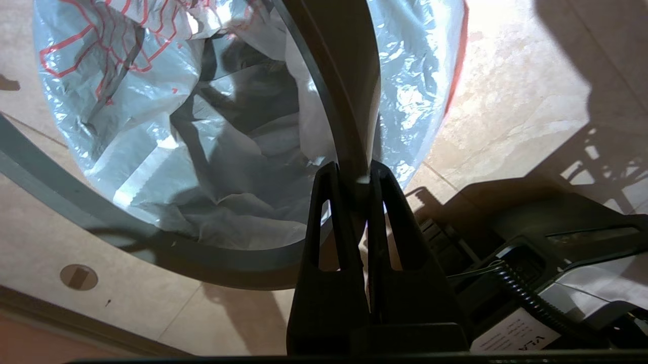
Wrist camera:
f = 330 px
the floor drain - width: 63 millimetres
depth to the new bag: 278 millimetres
